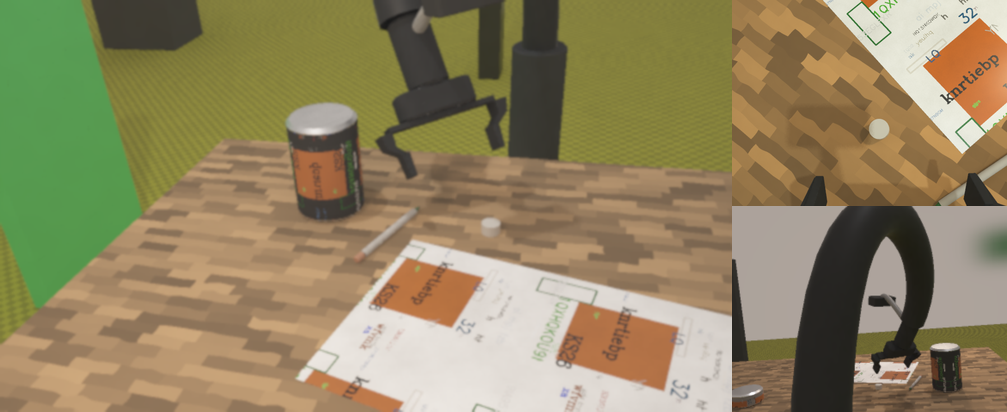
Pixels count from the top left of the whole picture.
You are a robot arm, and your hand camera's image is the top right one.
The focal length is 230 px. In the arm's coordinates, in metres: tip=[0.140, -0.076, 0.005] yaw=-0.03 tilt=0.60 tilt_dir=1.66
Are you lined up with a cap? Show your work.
Cap: pixel (879, 128)
Where the gripper would land if it went straight down: (896, 176)
Error right in the picture ≈ -0.014 m
Error up in the picture ≈ 0.044 m
Picture right, in the arm's axes = (cos(yaw), sin(yaw)) = (cos(-0.03), sin(-0.03)) = (1.000, -0.030)
Picture up, in the arm's axes = (-sin(yaw), cos(yaw)) = (0.030, 1.000)
Move = error right × picture right + error up × picture up = -0.014 × (1.000, -0.030) + 0.044 × (0.030, 1.000) = (-0.013, 0.044) m
Target = tip + move = (0.140, -0.076) + (-0.013, 0.044) = (0.127, -0.032) m
Distance to move = √((-0.013)² + 0.044²) = 0.046 m
Lined up (within 0.02 m)? 0.046 ≥ 0.02, so no
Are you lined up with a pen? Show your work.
Pen: pixel (986, 173)
Where the gripper would land if it went straight down: (896, 176)
Error right in the picture ≈ 0.079 m
Error up in the picture ≈ 0.003 m
Picture right, in the arm's axes = (cos(yaw), sin(yaw)) = (cos(-0.03), sin(-0.03)) = (1.000, -0.030)
Picture up, in the arm's axes = (-sin(yaw), cos(yaw)) = (0.030, 1.000)
Move = error right × picture right + error up × picture up = 0.079 × (1.000, -0.030) + 0.003 × (0.030, 1.000) = (0.079, 0.001) m
Target = tip + move = (0.140, -0.076) + (0.079, 0.001) = (0.219, -0.075) m
Distance to move = √(0.079² + 0.001²) = 0.079 m
Lined up (within 0.02 m)? 0.079 ≥ 0.02, so no
